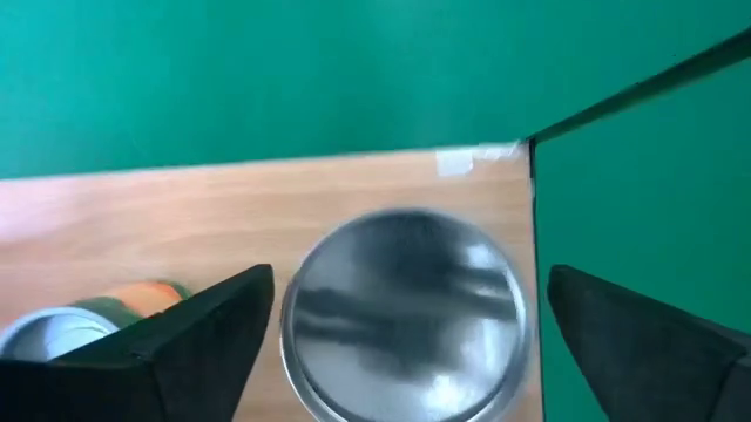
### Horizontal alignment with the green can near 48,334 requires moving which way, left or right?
left

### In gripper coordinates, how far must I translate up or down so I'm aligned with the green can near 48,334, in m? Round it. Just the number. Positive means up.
-0.04

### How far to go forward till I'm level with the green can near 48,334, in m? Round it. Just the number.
0.02

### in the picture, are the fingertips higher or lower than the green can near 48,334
higher

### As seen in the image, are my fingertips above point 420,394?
yes

